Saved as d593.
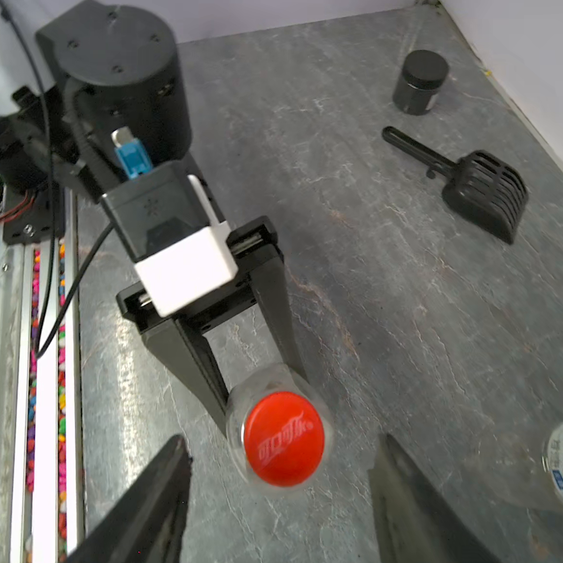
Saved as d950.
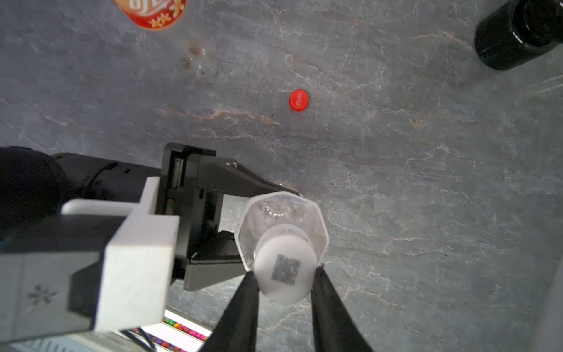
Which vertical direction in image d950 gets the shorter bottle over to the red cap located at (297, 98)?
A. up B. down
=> A
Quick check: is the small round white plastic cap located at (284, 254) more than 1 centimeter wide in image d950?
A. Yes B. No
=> A
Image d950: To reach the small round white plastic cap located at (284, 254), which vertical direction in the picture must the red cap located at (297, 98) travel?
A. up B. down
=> B
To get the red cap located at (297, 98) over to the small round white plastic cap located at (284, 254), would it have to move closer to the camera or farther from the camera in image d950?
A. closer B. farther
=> A
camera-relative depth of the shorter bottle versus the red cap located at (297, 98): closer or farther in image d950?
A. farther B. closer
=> B
